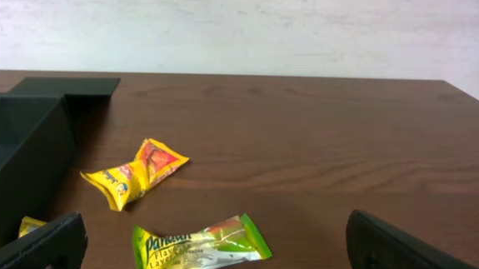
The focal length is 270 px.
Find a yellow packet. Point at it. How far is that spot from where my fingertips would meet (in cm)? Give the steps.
Where the fingertips would meet: pixel (211, 232), depth: about 9.5 cm
Yellow packet: pixel (124, 182), depth: about 28.8 cm
Ahead = object depth - fingertip depth = 28.8 - 9.5 = 19.3 cm
Right of the fingertips: about -9.3 cm
Down from the fingertips: about 1.8 cm
Total distance = sqrt(ahead^2 + right^2 + down^2) = sqrt(19.3^2 + (-9.3)^2 + 1.8^2) = 21.5 cm
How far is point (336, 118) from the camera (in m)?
0.465
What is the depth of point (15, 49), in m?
0.595
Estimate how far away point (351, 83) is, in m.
0.588
